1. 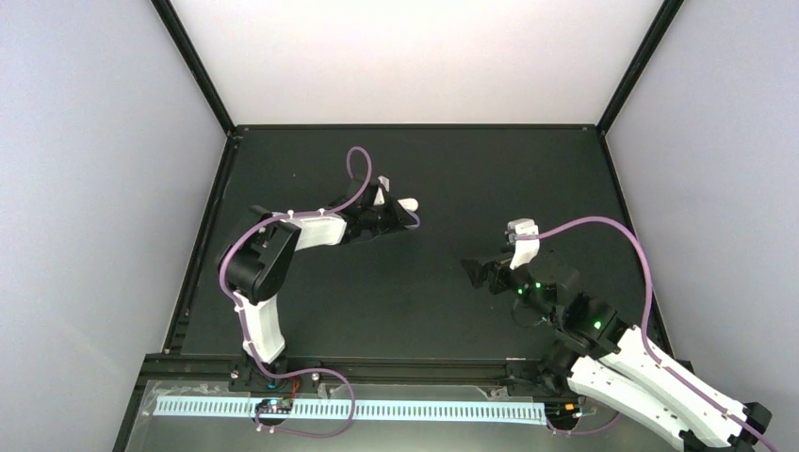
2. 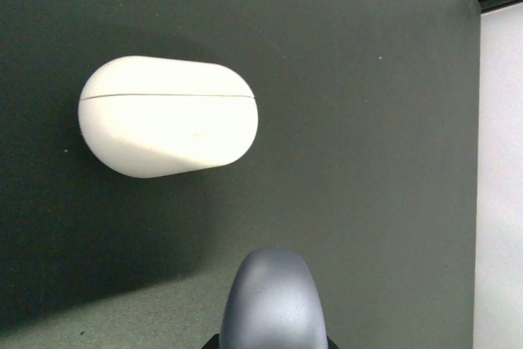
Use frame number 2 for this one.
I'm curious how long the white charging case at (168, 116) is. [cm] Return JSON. {"result_cm": 6.5}
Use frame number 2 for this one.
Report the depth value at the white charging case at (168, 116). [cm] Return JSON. {"result_cm": 10.5}
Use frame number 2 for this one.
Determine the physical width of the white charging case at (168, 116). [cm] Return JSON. {"result_cm": 3.9}
